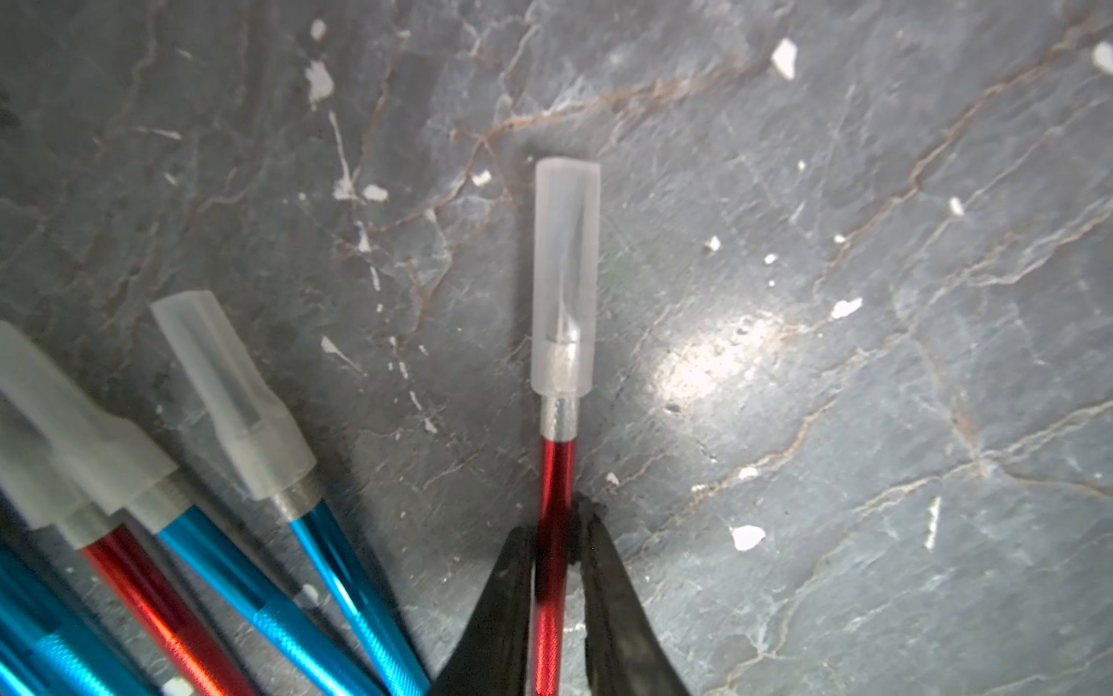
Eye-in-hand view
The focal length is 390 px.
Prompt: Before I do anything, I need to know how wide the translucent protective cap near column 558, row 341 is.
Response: 0.012m

